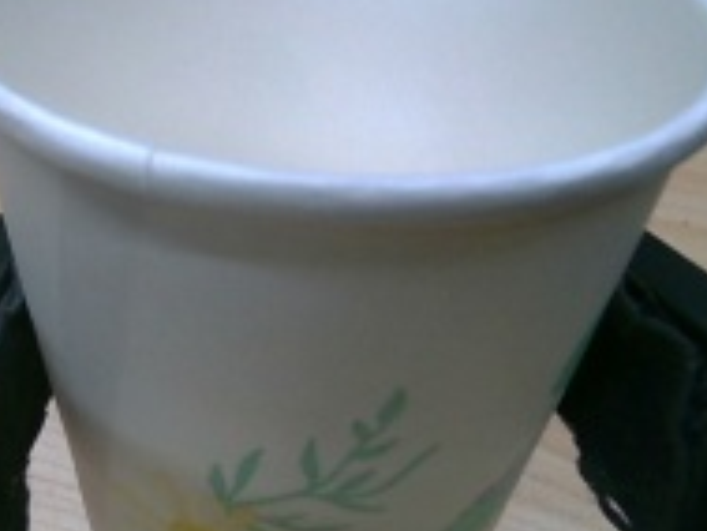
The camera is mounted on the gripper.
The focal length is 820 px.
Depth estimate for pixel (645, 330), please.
Depth: 0.082 m.
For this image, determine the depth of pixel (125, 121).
Close to 0.090 m.
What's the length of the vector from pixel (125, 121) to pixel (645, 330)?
The distance is about 0.058 m.
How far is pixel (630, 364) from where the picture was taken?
About 0.084 m from the camera.
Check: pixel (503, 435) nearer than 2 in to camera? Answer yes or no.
No.
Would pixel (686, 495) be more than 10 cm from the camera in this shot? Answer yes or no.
No.
